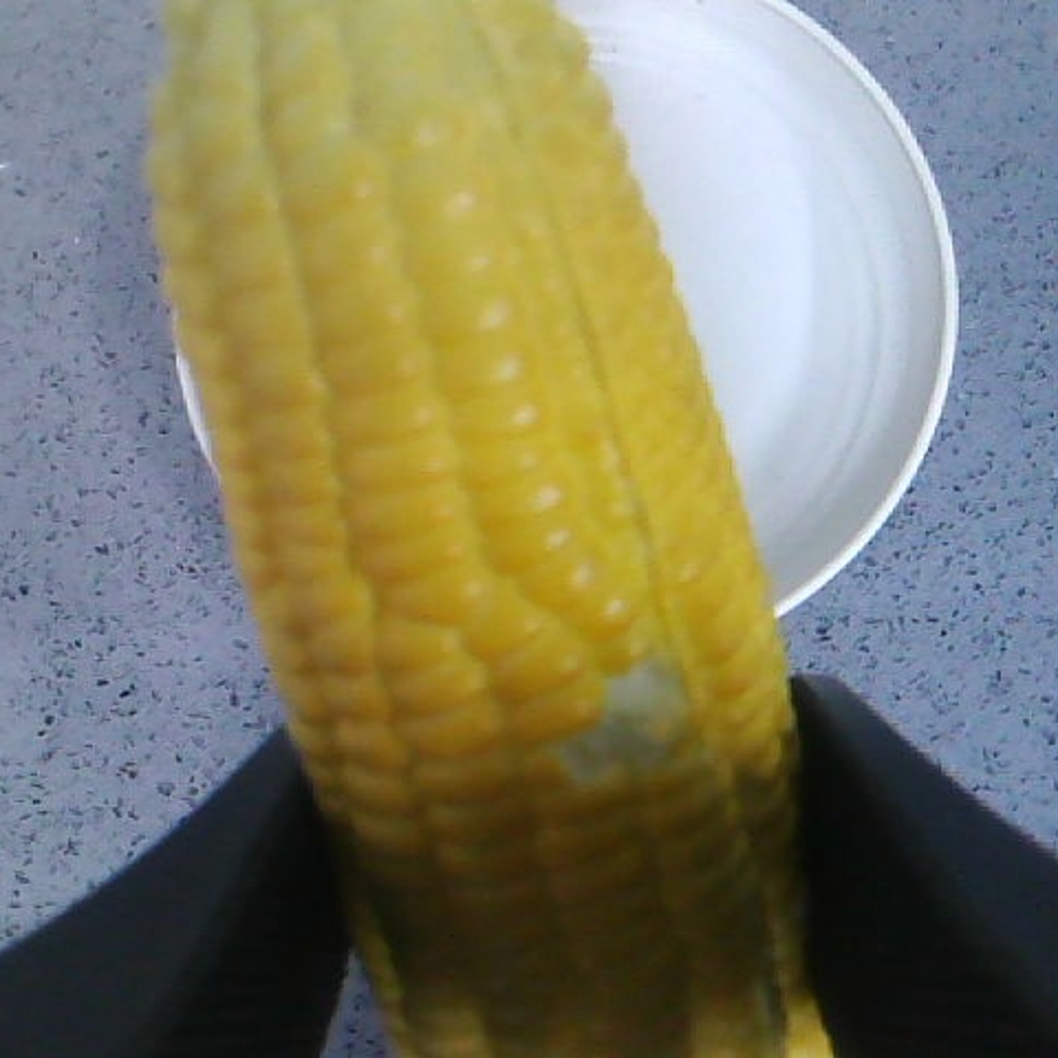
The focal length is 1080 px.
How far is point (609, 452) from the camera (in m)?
0.09
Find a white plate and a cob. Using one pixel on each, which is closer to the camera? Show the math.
White plate: at (779, 164), depth ≈ 29.7 cm
Cob: at (490, 530), depth ≈ 8.3 cm
Comparison: 8.3 < 29.7
Closer: cob
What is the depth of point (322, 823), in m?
0.09
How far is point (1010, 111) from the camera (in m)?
0.31
